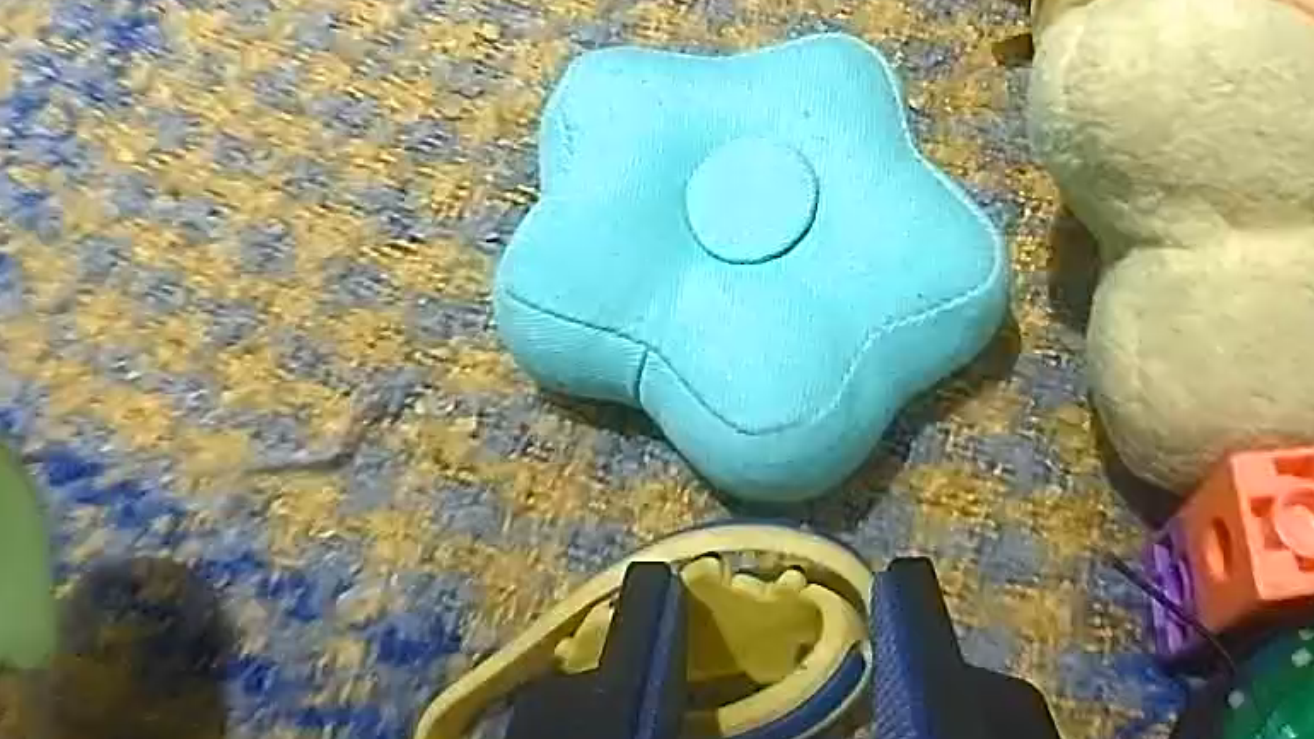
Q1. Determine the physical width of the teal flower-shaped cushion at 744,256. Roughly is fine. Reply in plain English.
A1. That'd be about 8 cm.

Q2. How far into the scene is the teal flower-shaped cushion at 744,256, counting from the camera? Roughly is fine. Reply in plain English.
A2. Maybe 16 cm.

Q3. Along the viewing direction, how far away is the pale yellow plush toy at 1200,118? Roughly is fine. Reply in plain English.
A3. Around 14 cm.

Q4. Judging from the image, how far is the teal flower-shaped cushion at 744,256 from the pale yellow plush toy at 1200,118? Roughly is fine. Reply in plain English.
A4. Straight line: 7 cm.

